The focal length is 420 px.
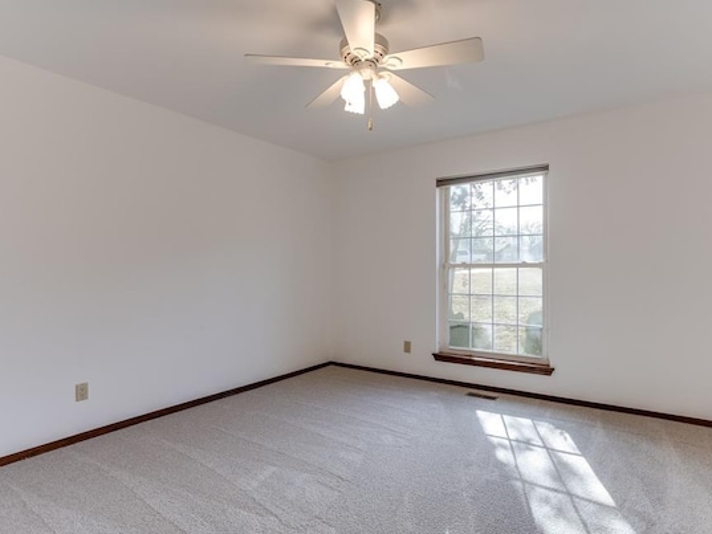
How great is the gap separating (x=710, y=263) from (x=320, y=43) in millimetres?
2949

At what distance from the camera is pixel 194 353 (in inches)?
136

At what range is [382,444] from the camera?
103 inches

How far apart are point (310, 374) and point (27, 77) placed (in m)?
3.23

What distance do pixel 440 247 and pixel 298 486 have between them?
8.60 feet

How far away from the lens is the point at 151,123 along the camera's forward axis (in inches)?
125

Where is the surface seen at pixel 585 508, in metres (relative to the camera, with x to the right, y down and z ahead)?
(1.06, 1.11, 1.89)

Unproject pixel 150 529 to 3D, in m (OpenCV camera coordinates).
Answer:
(-0.87, 1.12, 1.81)

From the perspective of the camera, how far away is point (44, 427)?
262cm

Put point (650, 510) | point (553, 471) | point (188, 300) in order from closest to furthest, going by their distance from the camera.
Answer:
point (650, 510) < point (553, 471) < point (188, 300)

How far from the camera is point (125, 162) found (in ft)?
9.92

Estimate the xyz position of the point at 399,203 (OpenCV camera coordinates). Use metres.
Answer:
(0.45, -0.65, 4.28)

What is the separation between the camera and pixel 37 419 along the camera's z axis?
2.59m

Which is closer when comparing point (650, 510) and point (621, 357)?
point (650, 510)

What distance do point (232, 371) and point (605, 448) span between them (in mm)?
2900

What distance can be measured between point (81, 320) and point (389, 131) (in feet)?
9.06

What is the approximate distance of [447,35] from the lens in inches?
85.6

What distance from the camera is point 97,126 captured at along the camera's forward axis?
287cm

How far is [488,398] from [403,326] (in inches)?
44.3

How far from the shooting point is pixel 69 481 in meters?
2.21

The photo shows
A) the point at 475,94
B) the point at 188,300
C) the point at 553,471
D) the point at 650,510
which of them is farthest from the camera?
the point at 188,300

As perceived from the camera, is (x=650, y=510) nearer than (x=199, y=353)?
Yes

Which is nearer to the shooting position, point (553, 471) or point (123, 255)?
point (553, 471)
